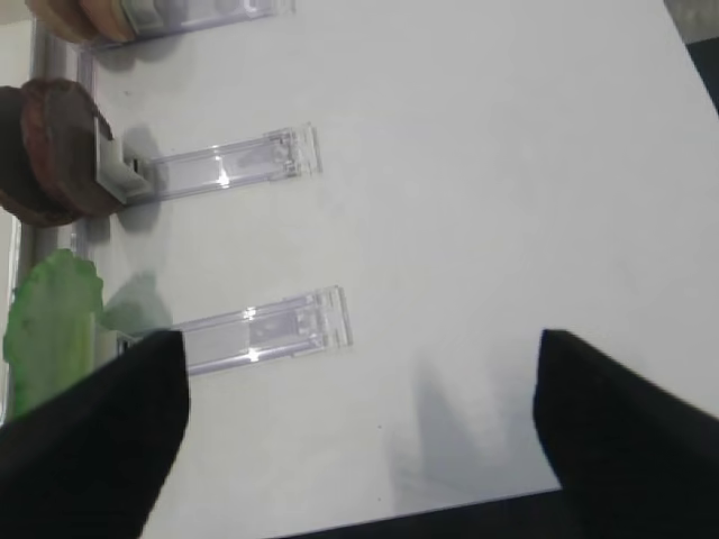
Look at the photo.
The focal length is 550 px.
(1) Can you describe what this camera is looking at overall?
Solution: The view looks onto a white surface with clear plastic tracks fixed to it. Toy-like food pieces sit along the left side, including round brown and tan ones and a wavy green one. Two dark, blurry gripper fingers reach in from the bottom corners.
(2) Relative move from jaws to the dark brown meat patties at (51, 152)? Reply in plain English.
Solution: It's 170 millimetres left, 8 millimetres up and 200 millimetres forward.
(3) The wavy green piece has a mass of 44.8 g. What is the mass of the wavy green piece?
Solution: 44.8 g
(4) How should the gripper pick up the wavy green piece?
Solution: Gently, by its edges, without bending it.
